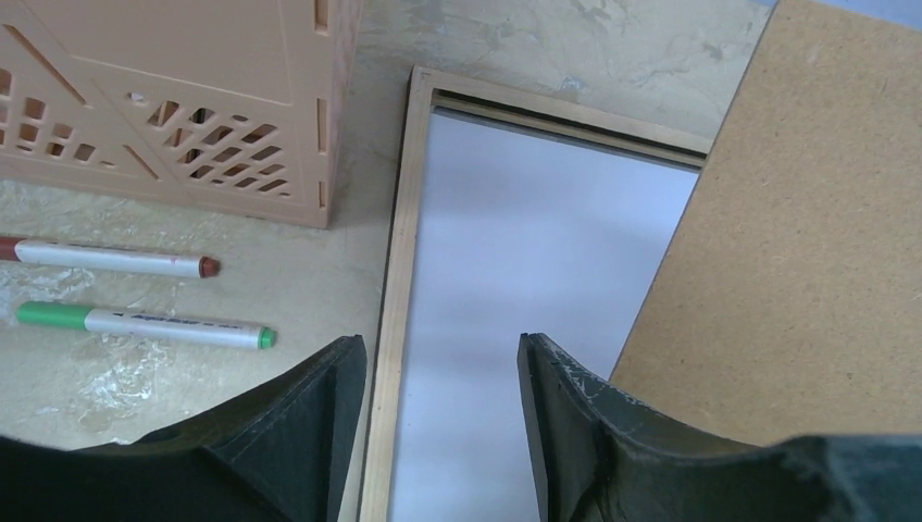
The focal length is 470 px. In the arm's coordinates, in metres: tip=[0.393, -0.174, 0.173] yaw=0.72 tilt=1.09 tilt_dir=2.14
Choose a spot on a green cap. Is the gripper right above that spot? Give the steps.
Green cap: pixel (65, 315)
Going straight down, the gripper lands at: (387, 359)
Offset right in the picture ≈ -0.169 m
Offset up in the picture ≈ 0.020 m
Picture right, in the arm's axes = (cos(yaw), sin(yaw)) = (cos(0.72), sin(0.72)) = (0.752, 0.659)
Picture up, in the arm's axes = (-sin(yaw), cos(yaw)) = (-0.659, 0.752)
Move = offset right · picture right + offset up · picture up = -0.169 · (0.752, 0.659) + 0.020 · (-0.659, 0.752) = (-0.140, -0.096) m
Goal = tip + move = (0.393, -0.174) + (-0.140, -0.096) = (0.253, -0.270) m
Length of the move = √((-0.140)² + (-0.096)²) = 0.170 m
Lined up (within 0.02 m)? 0.170 ≥ 0.02, so no
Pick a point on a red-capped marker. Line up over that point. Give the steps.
Red-capped marker: pixel (27, 250)
Going straight down, the gripper lands at: (387, 359)
Offset right in the picture ≈ -0.189 m
Offset up in the picture ≈ 0.053 m
Picture right, in the arm's axes = (cos(yaw), sin(yaw)) = (cos(0.72), sin(0.72)) = (0.752, 0.659)
Picture up, in the arm's axes = (-sin(yaw), cos(yaw)) = (-0.659, 0.752)
Move = offset right · picture right + offset up · picture up = -0.189 · (0.752, 0.659) + 0.053 · (-0.659, 0.752) = (-0.177, -0.085) m
Goal = tip + move = (0.393, -0.174) + (-0.177, -0.085) = (0.216, -0.259) m
Length of the move = √((-0.177)² + (-0.085)²) = 0.196 m
Lined up before the move (within 0.02 m)? 0.196 ≥ 0.02, so no
